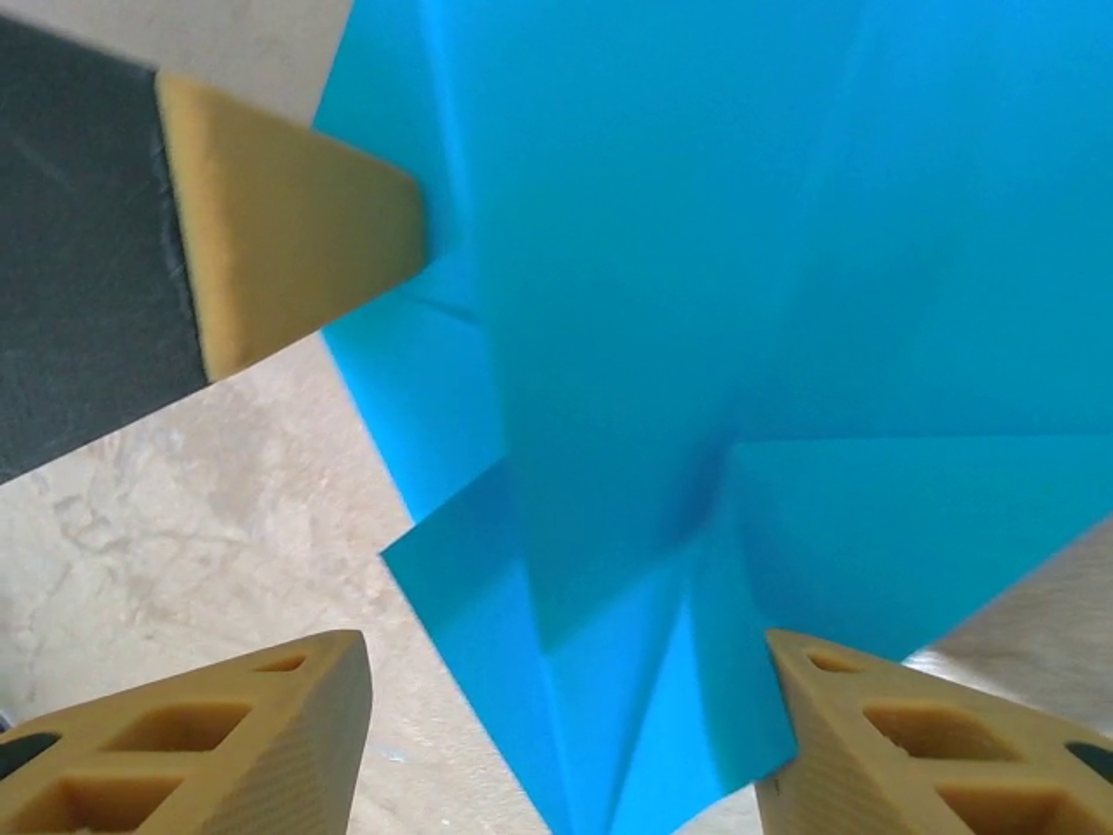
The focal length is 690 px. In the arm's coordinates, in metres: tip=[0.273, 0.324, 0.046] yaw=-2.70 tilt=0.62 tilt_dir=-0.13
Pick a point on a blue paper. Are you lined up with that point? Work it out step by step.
Blue paper: at (739, 364)
Where the gripper would land if lowered straight down: (637, 594)
Gap right in the picture ≈ 0.015 m
Gap up in the picture ≈ 0.039 m
Picture right, in the arm's axes = (cos(yaw), sin(yaw)) = (cos(-2.70), sin(-2.70)) = (-0.904, -0.427)
Picture up, in the arm's axes = (-sin(yaw), cos(yaw)) = (0.427, -0.904)
Move = gap right * picture right + gap up * picture up = 0.015 * (-0.904, -0.427) + 0.039 * (0.427, -0.904) = (0.003, -0.042) m
Goal = tip + move = (0.273, 0.324) + (0.003, -0.042) = (0.276, 0.282) m
Distance to move = sqrt(0.003^2 + (-0.042)^2) = 0.042 m
Lined up (within 0.02 m)? 0.042 >= 0.02, so no
